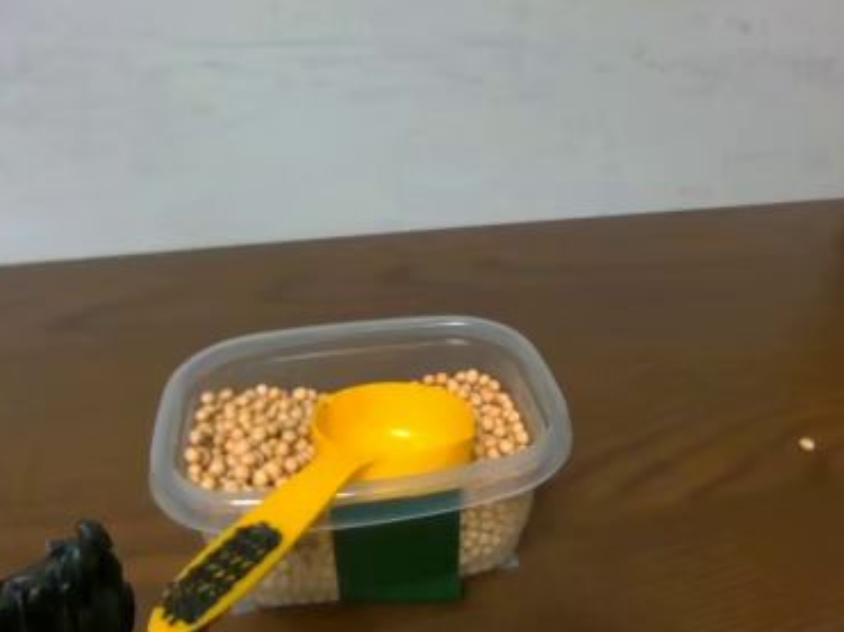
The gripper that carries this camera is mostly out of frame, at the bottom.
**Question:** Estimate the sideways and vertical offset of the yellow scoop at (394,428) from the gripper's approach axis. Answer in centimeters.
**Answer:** 3.5 cm left, 9.2 cm down

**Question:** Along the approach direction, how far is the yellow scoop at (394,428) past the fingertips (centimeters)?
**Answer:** Approximately 19.0 cm

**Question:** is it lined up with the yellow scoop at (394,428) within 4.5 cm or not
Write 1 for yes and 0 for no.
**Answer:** 0

